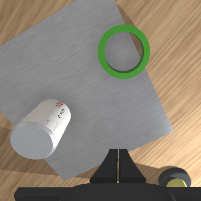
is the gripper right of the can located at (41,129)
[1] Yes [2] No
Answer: 1
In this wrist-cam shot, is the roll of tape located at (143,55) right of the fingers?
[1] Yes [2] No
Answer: 1
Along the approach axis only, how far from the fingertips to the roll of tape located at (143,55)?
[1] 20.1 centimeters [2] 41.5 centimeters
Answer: 1
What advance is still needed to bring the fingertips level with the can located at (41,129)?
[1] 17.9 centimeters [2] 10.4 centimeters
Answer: 2
